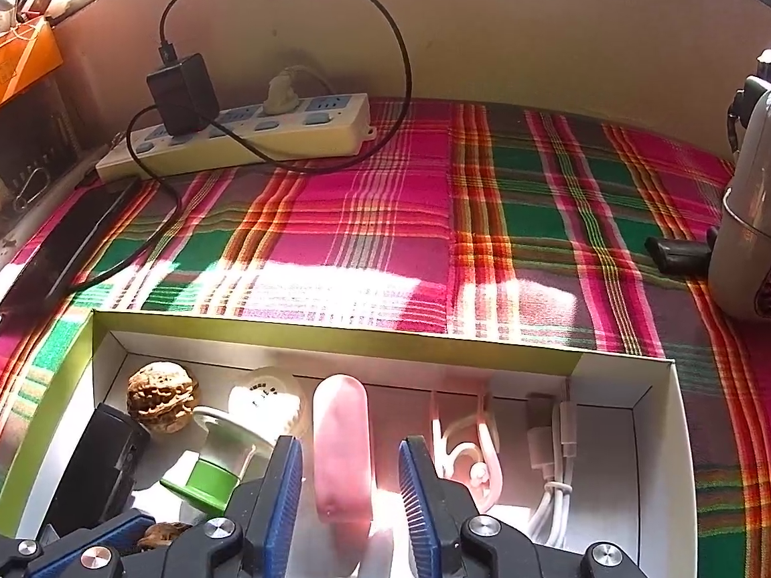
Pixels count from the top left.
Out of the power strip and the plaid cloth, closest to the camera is the plaid cloth.
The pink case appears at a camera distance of 131 millimeters.
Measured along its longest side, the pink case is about 47 millimeters.
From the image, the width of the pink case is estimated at 17 millimeters.
